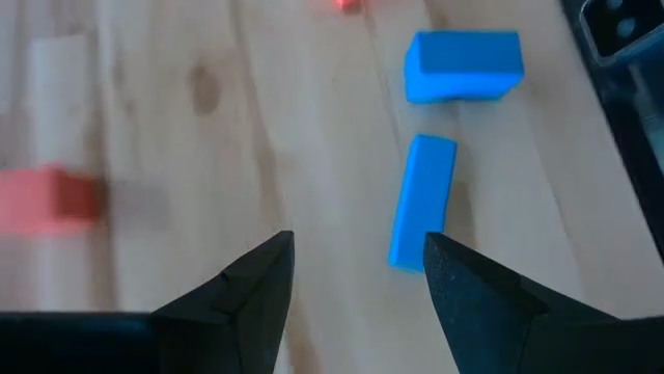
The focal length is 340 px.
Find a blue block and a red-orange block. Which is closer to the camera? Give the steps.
Blue block: pixel (430, 165), depth ~ 19.1 cm
Red-orange block: pixel (49, 206), depth ~ 17.0 cm
Compare the depths: 17.0 < 19.1
Closer to the camera: red-orange block
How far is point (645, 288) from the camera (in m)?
0.197
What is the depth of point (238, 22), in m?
0.227
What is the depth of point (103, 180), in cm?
20.2
